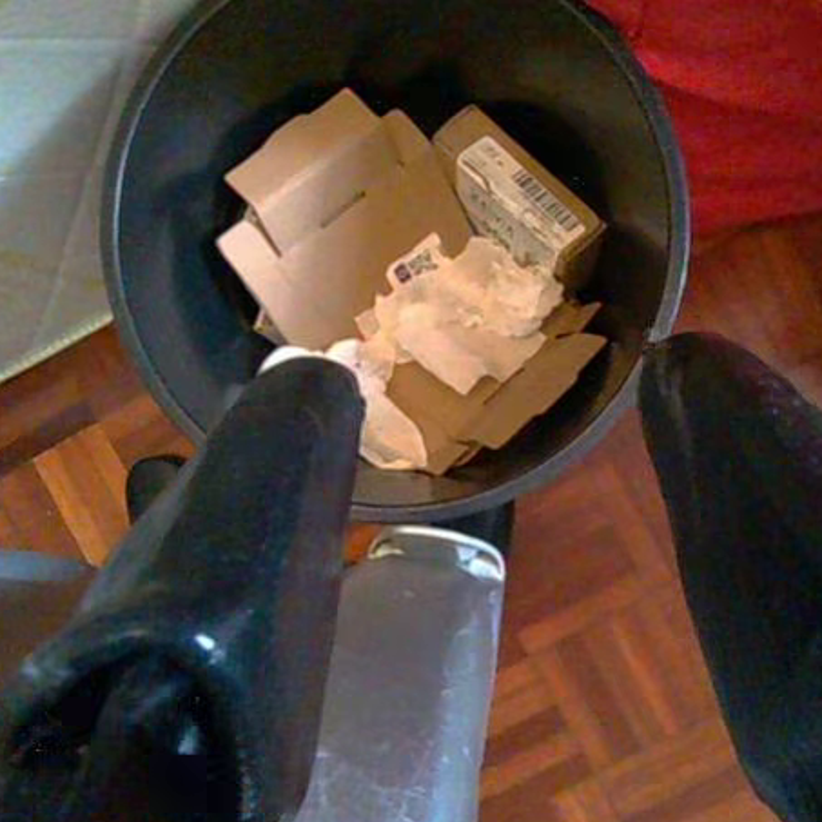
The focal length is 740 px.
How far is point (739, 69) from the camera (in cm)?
36.5
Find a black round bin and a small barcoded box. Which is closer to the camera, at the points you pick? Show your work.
Black round bin: at (137, 254), depth: about 39.1 cm
Small barcoded box: at (516, 189), depth: about 47.2 cm
Comparison: 39.1 < 47.2
Answer: black round bin
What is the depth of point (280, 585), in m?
0.06
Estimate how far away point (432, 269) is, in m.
0.49
